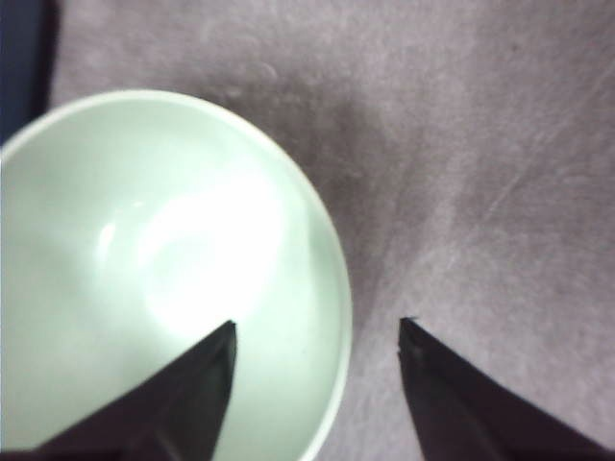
> Camera distance of point (356, 218)?
175 millimeters
> What is the direct line distance between point (356, 218) and point (542, 190)?
70 millimeters
> Give the 3D distance separating point (490, 22) and point (97, 206).
171 millimeters
> the depth at point (542, 190)?
164 millimeters
> What's the depth of point (490, 22) in this frame?
169 millimeters
> From the camera's point of view, is point (97, 206) more than 280 millimeters away? Write 1 for yes and 0 for no.
0
> From this vantage point, how far off is point (307, 45)?
181 millimeters
